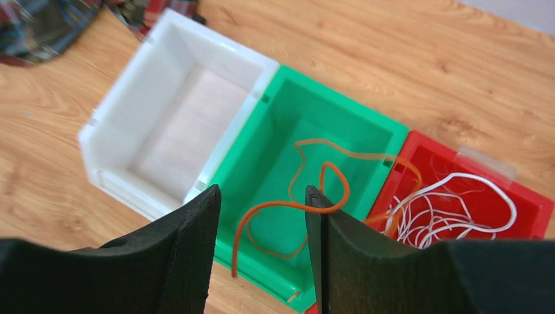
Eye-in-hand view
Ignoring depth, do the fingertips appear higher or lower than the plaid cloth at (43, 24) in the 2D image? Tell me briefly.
The fingertips are lower in the 2D image.
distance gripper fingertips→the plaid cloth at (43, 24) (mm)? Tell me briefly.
Distance from the claw tips to the plaid cloth at (43, 24) is estimated at 359mm.
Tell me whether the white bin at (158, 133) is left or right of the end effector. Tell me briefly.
Horizontally, the white bin at (158, 133) is offset from the gripper to the left.
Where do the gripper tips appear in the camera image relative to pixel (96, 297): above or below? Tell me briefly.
The gripper tips appear above pixel (96, 297) in the camera image.
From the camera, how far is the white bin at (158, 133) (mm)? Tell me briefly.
Relative to the camera, the white bin at (158, 133) sits at a depth of 315mm.
